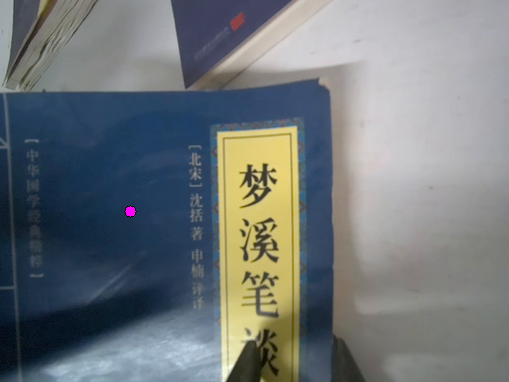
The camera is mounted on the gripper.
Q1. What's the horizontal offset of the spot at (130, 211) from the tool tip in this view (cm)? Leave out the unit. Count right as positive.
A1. -6.4

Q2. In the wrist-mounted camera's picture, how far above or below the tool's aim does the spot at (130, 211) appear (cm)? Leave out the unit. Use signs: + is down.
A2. -3.5

